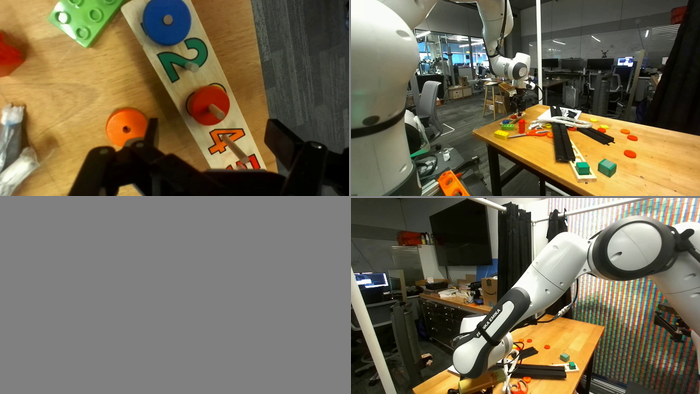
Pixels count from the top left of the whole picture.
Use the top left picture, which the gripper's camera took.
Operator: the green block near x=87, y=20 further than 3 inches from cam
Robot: Yes.
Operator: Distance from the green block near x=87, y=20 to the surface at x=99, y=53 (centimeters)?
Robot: Approximately 3 centimeters.
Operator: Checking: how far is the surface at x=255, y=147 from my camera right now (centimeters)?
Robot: Approximately 21 centimeters.
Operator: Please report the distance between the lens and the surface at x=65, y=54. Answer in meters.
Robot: Approximately 0.17 meters.
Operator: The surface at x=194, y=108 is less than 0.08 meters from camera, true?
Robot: No.
